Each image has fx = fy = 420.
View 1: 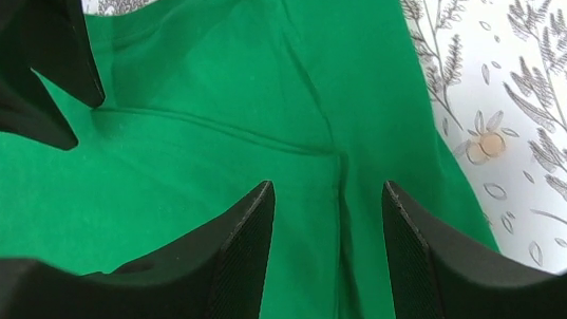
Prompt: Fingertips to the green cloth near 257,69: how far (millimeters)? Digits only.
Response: 112

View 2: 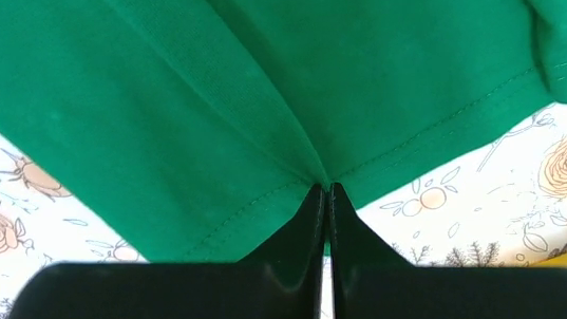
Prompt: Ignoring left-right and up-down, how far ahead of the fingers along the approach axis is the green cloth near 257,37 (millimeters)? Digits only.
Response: 25

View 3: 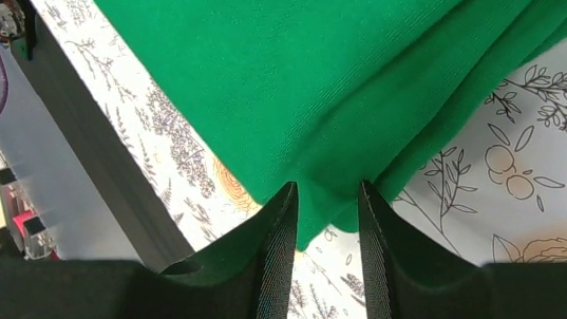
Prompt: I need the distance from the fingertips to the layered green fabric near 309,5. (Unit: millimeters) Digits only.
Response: 63

